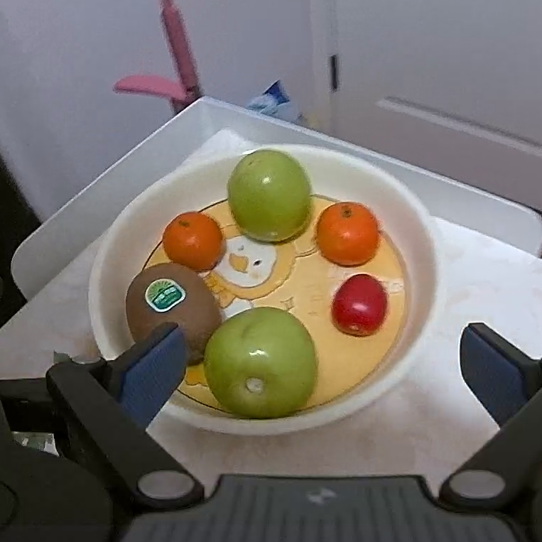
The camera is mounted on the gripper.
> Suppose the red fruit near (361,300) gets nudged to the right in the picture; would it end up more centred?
no
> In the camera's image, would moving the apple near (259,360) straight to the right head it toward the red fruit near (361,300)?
yes
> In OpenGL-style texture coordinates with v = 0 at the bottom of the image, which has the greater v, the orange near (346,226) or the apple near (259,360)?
the orange
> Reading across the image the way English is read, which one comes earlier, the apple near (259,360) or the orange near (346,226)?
the apple
